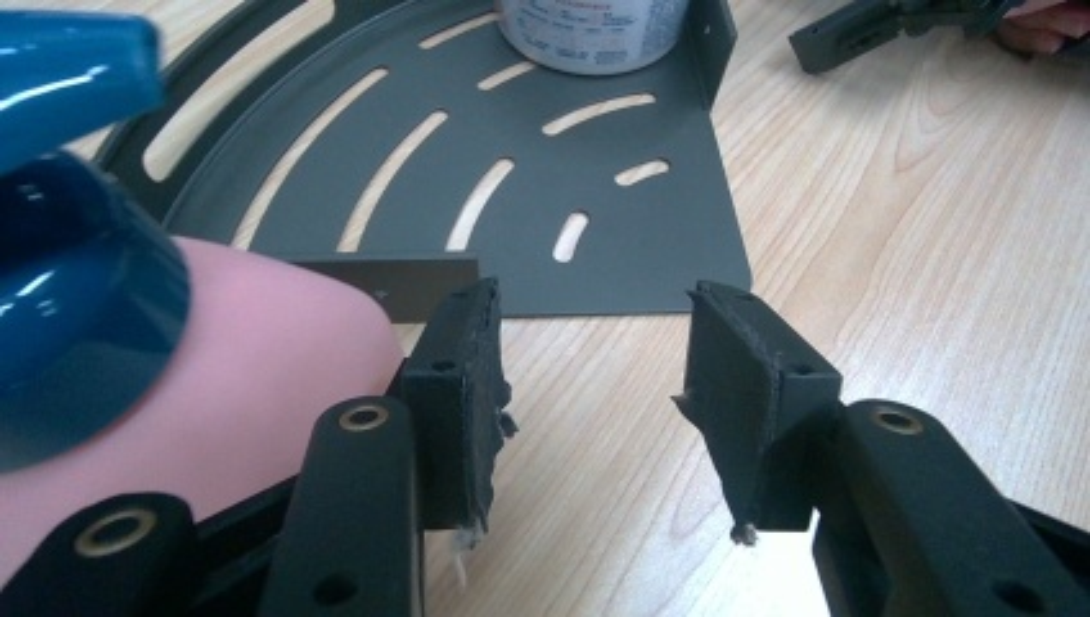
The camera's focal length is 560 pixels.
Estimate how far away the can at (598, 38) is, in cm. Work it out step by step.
True size: about 7.9 cm
Edges: (505, 38), (677, 38)
Apparent size = 677 - 505 = 172 px
Distance = focal length * true size / apparent size = 560 * 7.9 / 172 = 25.7 cm
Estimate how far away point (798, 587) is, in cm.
16.0
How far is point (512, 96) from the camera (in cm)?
25.0
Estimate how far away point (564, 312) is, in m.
0.199
